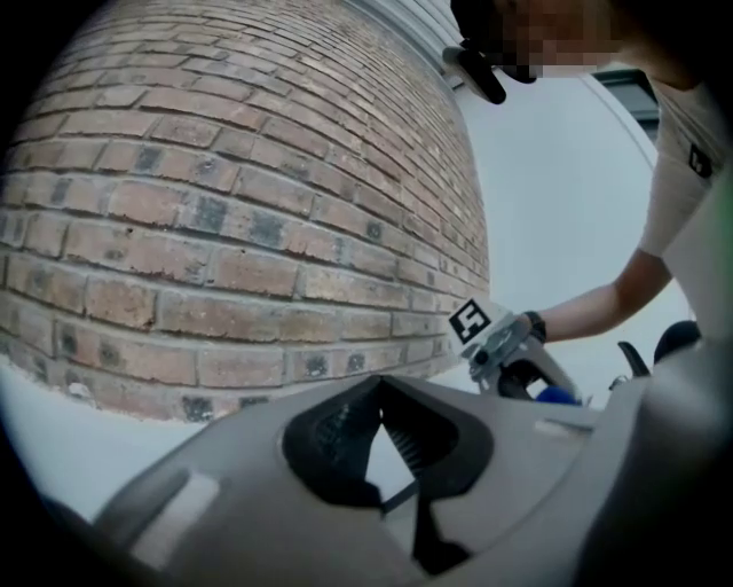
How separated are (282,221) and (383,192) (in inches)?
8.58

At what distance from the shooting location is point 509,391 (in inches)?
5.98

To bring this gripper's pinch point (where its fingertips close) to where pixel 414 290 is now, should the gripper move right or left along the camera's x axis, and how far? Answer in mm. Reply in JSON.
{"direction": "right", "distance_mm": 84}

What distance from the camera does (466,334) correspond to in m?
0.20

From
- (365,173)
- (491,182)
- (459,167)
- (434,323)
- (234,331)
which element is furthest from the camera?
(491,182)

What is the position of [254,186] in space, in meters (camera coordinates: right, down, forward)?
(-0.156, -0.139, 0.182)

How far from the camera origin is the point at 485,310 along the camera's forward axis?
0.20 metres

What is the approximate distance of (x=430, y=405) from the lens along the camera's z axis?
0.210 ft

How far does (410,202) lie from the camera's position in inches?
15.14

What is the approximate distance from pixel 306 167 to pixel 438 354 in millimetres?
511

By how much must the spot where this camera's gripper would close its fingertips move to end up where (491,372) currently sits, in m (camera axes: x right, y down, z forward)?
(0.133, 0.043, 0.060)

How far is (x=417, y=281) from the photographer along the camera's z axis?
0.39 metres

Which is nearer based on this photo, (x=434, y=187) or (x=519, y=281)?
(x=434, y=187)

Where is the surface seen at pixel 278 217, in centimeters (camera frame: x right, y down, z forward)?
(-12.6, -10.0, 20.5)

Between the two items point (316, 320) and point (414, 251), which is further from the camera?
point (414, 251)

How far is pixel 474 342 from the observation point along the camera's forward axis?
0.19m

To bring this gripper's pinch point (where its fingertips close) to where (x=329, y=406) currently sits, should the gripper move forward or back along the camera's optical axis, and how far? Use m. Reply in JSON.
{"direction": "back", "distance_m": 0.046}

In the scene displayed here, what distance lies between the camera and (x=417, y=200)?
0.40 m

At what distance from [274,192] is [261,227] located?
0.183 ft

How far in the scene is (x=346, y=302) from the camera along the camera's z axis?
0.884 ft

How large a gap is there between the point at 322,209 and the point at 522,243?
3.051 feet

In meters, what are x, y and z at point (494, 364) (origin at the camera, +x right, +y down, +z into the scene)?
(0.143, 0.086, 0.170)

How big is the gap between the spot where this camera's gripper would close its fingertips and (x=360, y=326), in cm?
17.7

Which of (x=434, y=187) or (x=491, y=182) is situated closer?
(x=434, y=187)

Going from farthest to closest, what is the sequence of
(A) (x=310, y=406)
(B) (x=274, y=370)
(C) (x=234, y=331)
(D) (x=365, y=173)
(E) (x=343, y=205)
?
(D) (x=365, y=173) → (E) (x=343, y=205) → (B) (x=274, y=370) → (C) (x=234, y=331) → (A) (x=310, y=406)

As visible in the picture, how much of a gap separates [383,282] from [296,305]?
162 millimetres

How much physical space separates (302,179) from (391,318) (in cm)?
28.4
